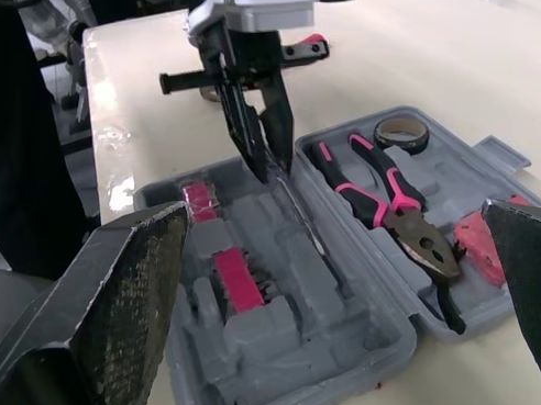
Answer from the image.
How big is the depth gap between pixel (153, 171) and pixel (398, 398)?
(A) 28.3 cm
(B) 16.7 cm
B
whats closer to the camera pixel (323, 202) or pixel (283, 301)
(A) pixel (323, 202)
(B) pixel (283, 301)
B
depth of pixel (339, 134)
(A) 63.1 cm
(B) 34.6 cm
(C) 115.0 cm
B
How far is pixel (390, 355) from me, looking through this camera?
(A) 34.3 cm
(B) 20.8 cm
B
